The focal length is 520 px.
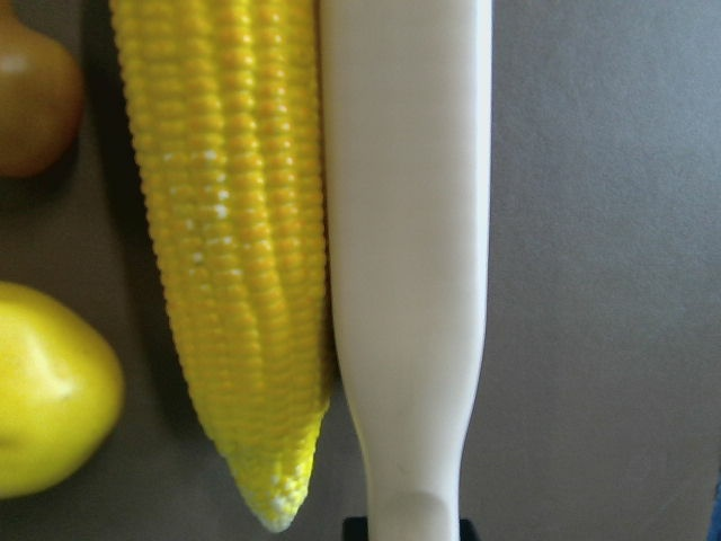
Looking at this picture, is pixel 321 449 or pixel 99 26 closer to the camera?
pixel 99 26

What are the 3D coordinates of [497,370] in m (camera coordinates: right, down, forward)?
(0.052, 0.039, 0.202)

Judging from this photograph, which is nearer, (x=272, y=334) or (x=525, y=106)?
(x=272, y=334)

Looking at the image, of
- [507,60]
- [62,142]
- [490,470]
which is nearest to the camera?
[62,142]

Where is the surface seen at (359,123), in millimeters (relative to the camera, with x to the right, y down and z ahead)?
(0, -30, 106)

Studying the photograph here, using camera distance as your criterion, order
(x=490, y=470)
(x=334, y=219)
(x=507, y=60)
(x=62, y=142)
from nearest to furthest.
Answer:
(x=334, y=219)
(x=62, y=142)
(x=507, y=60)
(x=490, y=470)

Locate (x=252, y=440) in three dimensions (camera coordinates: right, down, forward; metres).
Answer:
(-0.027, 0.043, 0.131)

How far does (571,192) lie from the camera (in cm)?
19.8

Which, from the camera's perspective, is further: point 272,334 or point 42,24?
point 42,24

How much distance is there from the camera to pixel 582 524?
0.226 metres

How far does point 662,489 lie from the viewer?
0.236 metres

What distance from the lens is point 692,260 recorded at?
0.219 metres

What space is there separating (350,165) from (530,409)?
0.145 meters

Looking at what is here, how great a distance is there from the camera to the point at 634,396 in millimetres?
223

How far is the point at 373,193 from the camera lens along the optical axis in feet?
0.352

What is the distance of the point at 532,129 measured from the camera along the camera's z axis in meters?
0.189

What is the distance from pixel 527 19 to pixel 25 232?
17.6cm

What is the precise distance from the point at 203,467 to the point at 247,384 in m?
0.070

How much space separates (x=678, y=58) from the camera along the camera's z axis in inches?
7.94

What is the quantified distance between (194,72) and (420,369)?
0.076 meters

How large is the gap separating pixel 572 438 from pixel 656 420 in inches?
1.69

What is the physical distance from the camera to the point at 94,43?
147mm

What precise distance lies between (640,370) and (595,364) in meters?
0.024
